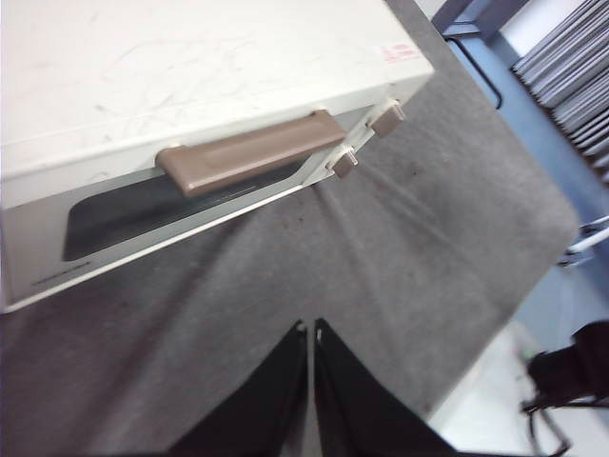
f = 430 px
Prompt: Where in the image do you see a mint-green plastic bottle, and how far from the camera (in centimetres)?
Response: I'd need a view that shows the mint-green plastic bottle, and this one doesn't.

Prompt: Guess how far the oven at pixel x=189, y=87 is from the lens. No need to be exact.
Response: The oven at pixel x=189, y=87 appears at a camera distance of 23 cm.

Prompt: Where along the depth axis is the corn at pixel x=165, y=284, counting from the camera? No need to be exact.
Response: I can't find the corn in this picture.

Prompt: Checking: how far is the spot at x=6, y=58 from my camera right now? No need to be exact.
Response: The distance from the camera to the spot at x=6, y=58 is 19 cm.

